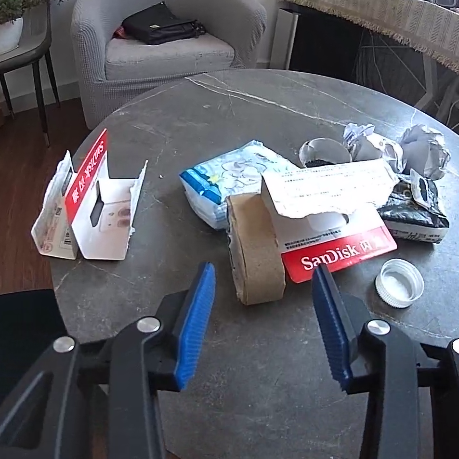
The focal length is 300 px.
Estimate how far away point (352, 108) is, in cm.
35.5
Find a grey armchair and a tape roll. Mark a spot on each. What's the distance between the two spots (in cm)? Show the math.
Grey armchair: at (115, 70), depth: about 84.0 cm
Tape roll: at (255, 257), depth: about 13.3 cm
Offset across the image: about 66.0 cm
Depth offset = 84.0 - 13.3 = 70.7 cm
Distance = sqrt(offset across the image^2 + depth offset^2) = sqrt(66.0^2 + 70.7^2) = 96.7 cm
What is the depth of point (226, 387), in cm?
11.4
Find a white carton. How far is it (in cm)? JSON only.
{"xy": [89, 209], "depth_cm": 15.9}
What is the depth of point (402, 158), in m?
0.247
